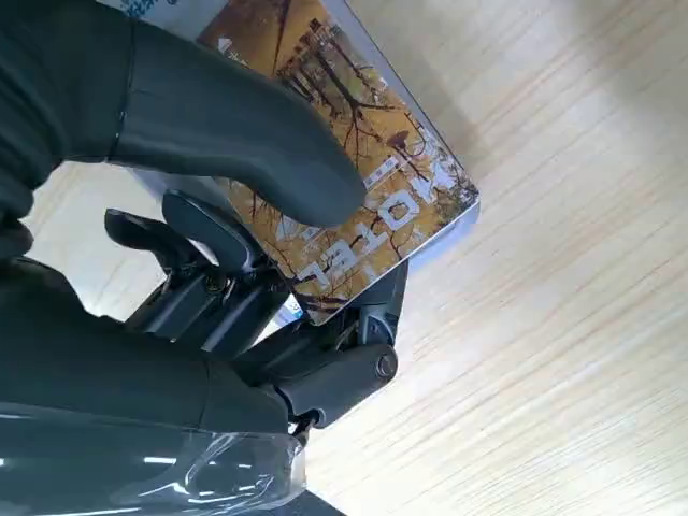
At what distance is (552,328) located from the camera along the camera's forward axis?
20.7 centimetres

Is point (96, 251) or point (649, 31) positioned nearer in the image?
point (649, 31)

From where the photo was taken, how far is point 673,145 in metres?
0.165

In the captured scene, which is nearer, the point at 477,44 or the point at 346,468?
the point at 477,44

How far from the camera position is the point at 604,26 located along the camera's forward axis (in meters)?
0.149

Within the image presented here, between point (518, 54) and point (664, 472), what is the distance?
0.239 meters

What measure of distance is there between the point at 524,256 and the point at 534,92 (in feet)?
0.213

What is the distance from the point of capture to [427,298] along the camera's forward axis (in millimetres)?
205

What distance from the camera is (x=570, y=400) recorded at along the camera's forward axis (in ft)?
0.748

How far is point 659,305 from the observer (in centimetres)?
19.8

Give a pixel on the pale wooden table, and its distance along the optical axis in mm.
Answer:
(629, 280), 193 mm

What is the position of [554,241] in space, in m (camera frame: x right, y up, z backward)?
(0.085, 0.007, -0.186)

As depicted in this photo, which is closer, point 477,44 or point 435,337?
point 477,44

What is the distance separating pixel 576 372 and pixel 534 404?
0.090 ft

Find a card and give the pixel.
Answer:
(371, 204)

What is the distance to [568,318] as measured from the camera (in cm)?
20.4

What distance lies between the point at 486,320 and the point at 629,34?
12.1 centimetres

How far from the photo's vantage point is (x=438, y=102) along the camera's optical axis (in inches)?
6.50

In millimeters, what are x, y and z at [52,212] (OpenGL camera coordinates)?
(-134, 21, -215)
